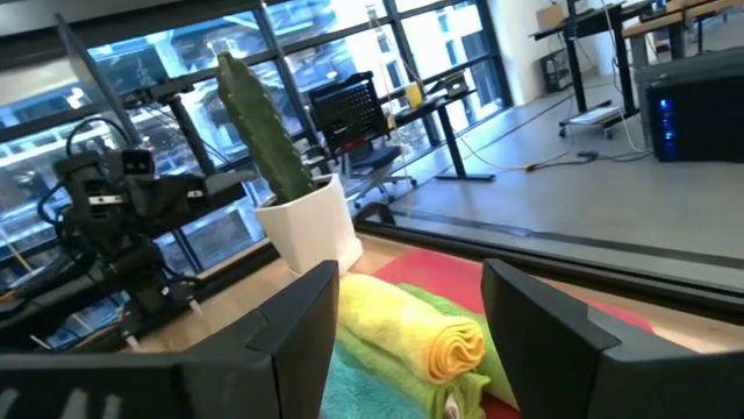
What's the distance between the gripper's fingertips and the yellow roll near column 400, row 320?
approximately 18.5 centimeters
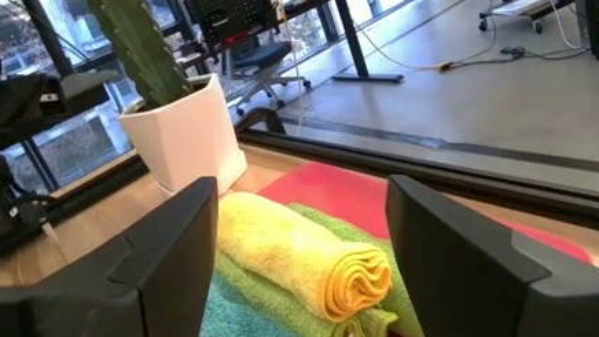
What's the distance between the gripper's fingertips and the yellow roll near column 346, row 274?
approximately 15.8 centimeters
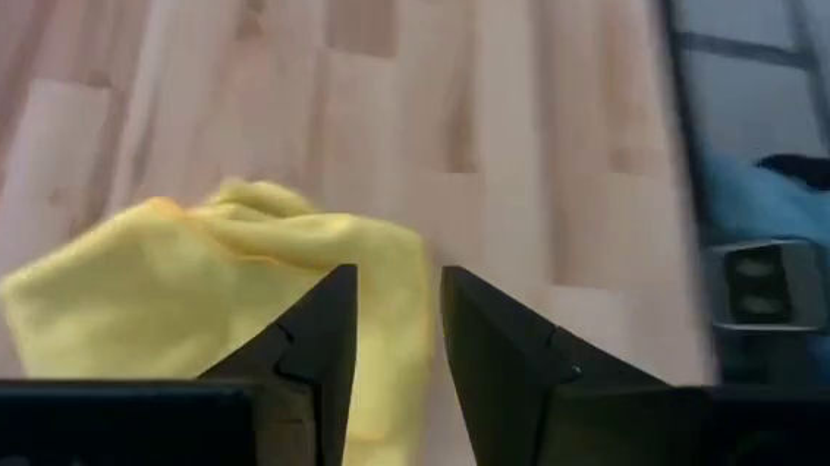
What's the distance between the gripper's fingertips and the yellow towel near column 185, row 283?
approximately 11.5 centimeters
